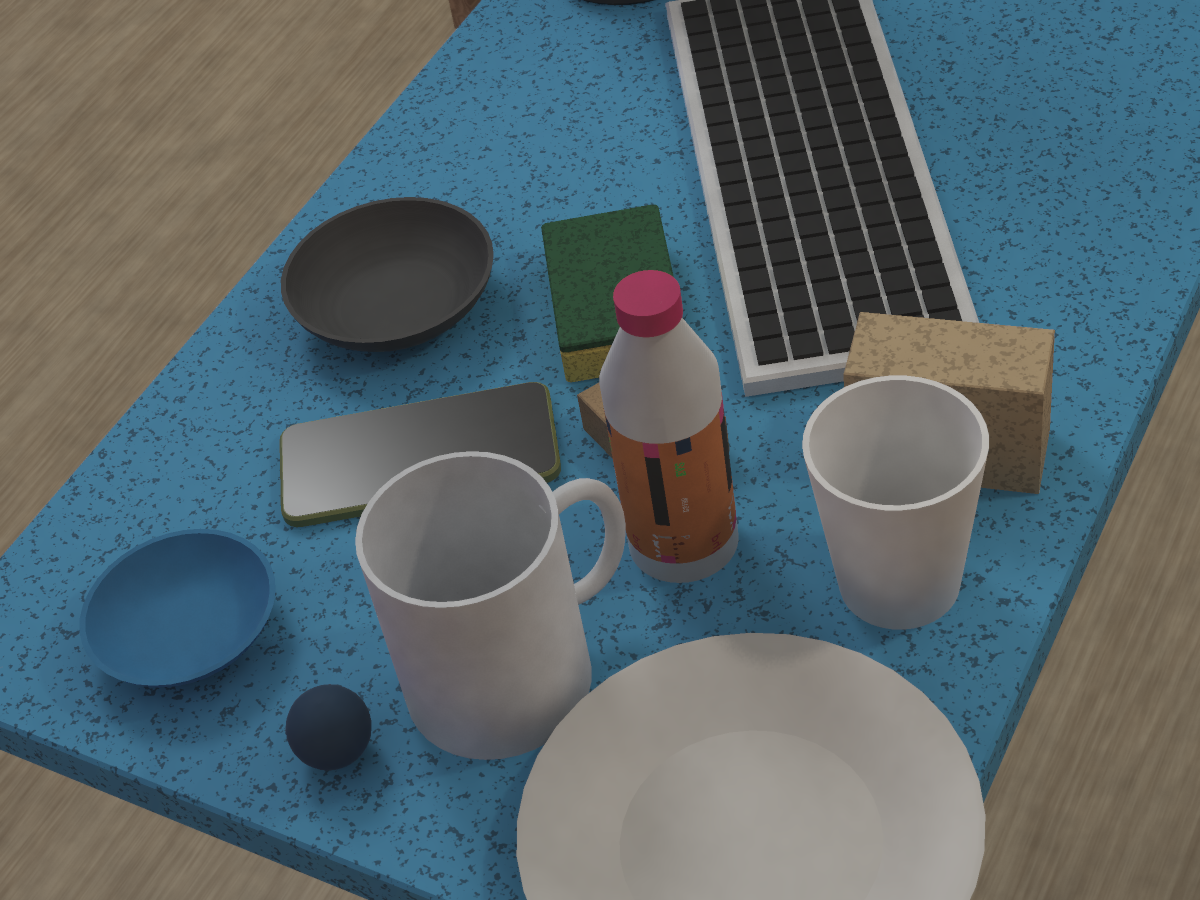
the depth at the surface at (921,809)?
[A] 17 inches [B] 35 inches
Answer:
B
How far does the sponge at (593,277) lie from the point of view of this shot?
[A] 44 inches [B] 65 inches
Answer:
A
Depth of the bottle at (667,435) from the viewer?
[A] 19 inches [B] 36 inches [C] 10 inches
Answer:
B
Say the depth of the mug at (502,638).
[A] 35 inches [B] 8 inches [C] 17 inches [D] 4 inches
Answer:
A
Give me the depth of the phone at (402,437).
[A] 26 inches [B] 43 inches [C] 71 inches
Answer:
B
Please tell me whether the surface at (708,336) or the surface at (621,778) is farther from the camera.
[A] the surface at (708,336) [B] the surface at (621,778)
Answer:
A
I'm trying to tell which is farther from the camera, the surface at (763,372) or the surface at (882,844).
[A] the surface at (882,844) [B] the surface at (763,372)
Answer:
B
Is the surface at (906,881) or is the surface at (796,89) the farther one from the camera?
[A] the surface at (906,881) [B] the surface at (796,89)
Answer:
B
